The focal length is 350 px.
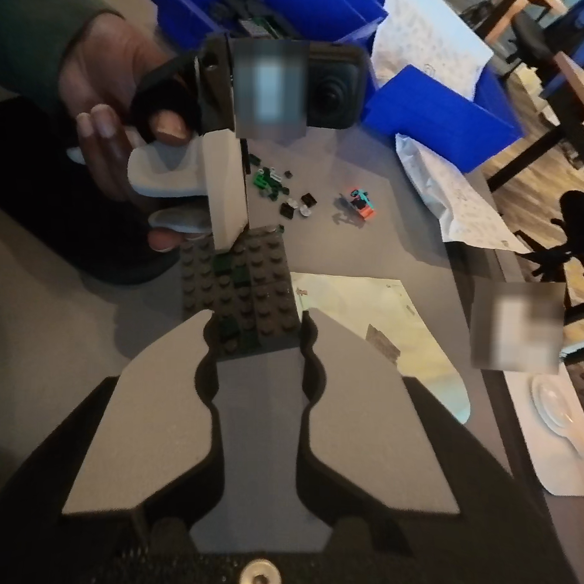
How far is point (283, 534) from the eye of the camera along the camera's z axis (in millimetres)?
238

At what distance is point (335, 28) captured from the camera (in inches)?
25.42

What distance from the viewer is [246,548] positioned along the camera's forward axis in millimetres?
220

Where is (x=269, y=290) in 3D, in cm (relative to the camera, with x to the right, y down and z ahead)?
(-1.0, 0.1, 14.5)

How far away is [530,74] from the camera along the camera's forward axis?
16.971 feet

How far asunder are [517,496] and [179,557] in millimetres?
61

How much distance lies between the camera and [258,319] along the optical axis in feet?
0.450

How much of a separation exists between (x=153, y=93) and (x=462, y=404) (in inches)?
15.19

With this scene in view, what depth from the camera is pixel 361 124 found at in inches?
24.96

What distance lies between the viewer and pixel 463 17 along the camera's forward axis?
12.788 ft

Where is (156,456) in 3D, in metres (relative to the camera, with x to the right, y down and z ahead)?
(-0.028, 0.034, 0.066)

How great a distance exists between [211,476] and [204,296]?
0.310 feet

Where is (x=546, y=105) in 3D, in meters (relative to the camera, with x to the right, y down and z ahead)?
(3.004, -2.159, 4.900)

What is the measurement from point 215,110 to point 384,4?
0.664 meters

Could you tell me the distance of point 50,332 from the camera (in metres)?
0.228

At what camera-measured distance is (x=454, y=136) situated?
67.1 centimetres
